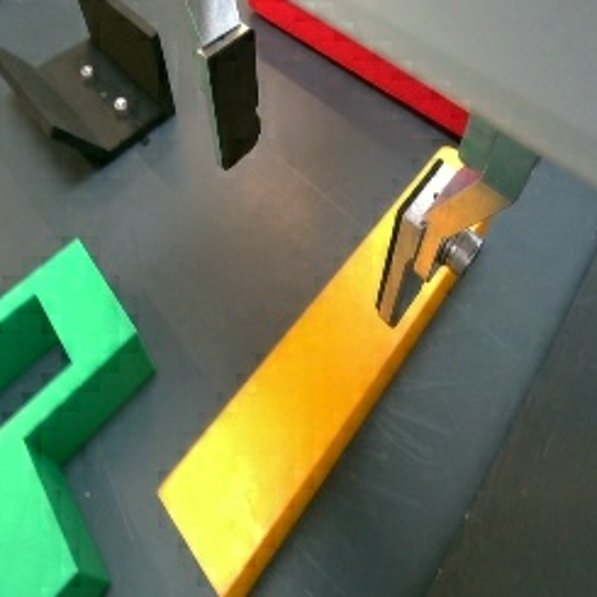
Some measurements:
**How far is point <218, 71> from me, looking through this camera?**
0.130 m

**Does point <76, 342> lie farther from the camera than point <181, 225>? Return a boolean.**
false

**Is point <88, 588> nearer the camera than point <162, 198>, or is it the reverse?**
point <88, 588>

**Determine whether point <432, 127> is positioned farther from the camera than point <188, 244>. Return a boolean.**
true

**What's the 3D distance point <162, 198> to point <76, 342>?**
0.105 m

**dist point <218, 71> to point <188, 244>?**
0.116 m

